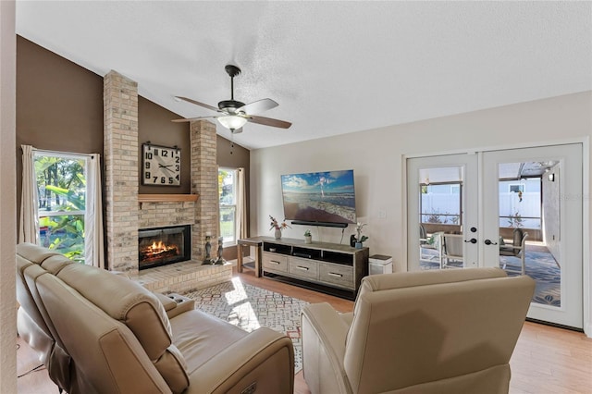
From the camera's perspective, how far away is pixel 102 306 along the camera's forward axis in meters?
1.00

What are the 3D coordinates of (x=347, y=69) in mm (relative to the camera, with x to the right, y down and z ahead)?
(532, -1317, 2857)

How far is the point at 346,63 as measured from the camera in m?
2.75

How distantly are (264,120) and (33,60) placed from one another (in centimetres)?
290

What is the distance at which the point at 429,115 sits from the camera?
3570mm

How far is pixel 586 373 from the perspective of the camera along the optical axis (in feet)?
7.23

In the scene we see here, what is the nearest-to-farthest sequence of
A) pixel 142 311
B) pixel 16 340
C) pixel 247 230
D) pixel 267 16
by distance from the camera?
pixel 16 340 → pixel 142 311 → pixel 267 16 → pixel 247 230

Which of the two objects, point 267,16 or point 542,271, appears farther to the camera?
point 542,271

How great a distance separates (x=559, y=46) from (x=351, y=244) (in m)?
3.02

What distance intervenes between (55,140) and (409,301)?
14.0ft

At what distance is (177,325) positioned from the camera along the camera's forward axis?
2.02 metres

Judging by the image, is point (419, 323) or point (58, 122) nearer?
point (419, 323)

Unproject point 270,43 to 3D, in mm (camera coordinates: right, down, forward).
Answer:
(-237, -1435, 2570)

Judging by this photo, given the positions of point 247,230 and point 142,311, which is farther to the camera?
point 247,230

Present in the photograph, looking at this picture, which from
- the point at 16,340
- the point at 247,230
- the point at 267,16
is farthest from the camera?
the point at 247,230

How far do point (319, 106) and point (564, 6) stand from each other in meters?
2.39

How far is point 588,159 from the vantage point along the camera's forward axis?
107 inches

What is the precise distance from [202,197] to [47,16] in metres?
2.82

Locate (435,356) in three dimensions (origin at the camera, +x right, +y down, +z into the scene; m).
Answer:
(0.68, 0.78, 1.35)

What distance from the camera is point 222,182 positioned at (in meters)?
5.48

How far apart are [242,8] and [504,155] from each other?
3196mm

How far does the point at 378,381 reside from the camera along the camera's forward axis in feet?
4.26

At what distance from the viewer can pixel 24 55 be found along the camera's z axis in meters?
3.18
